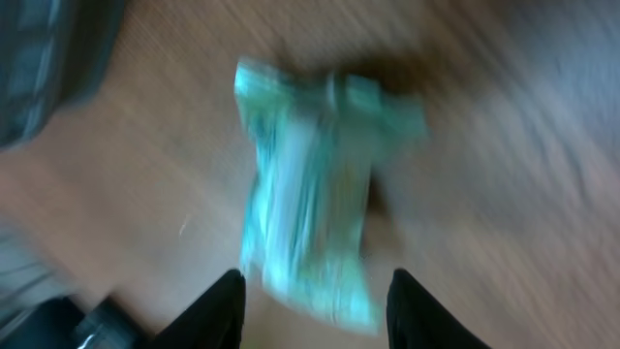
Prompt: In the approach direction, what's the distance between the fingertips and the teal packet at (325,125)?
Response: Roughly 5.0 cm.

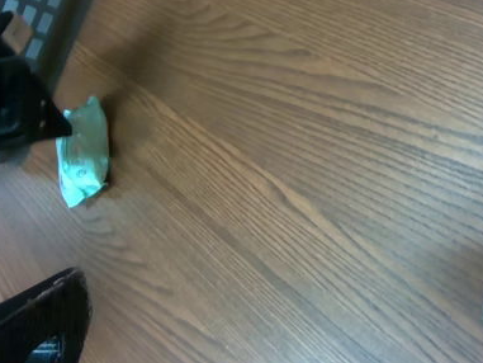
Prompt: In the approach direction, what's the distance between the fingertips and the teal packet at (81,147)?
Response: Roughly 34.8 cm.

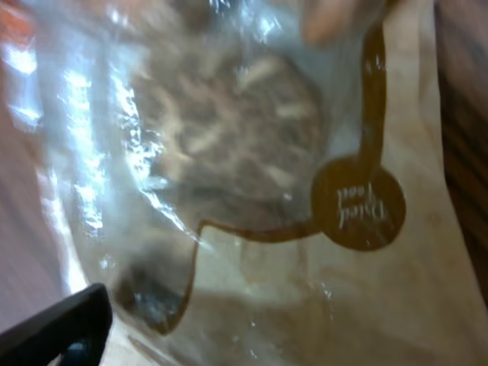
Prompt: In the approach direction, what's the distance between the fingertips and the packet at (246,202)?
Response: Roughly 2.2 cm.

